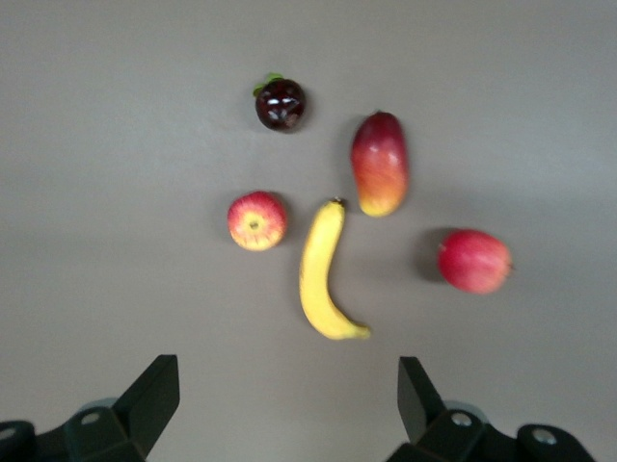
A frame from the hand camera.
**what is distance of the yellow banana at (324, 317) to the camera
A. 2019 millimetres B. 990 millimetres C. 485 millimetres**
C.

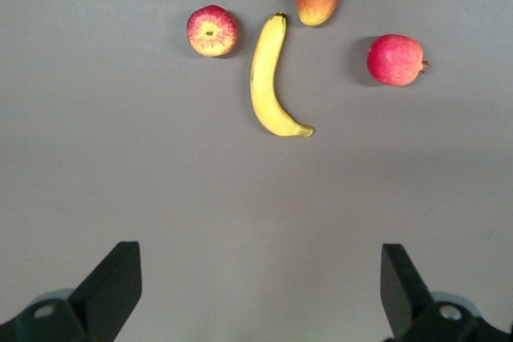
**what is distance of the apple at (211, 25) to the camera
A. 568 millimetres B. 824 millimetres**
A.

